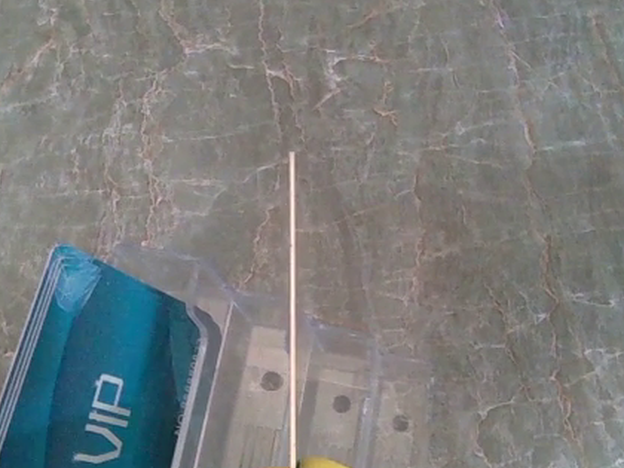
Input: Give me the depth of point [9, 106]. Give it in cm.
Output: Around 28.8 cm.
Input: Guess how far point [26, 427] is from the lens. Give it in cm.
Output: Around 12.0 cm.
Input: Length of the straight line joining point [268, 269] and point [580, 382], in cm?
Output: Around 13.6 cm.
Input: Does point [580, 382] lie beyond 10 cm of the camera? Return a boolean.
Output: True
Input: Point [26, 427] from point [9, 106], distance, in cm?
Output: Around 21.6 cm.
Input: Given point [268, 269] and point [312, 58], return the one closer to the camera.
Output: Point [268, 269].
